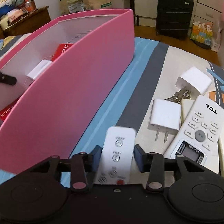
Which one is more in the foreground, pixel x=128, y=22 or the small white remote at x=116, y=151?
small white remote at x=116, y=151
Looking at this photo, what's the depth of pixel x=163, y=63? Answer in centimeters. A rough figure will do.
25
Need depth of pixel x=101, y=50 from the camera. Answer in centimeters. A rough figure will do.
15
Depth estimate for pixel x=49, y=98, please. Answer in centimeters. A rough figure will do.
11
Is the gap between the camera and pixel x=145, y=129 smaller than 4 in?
no
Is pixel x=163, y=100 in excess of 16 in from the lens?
no
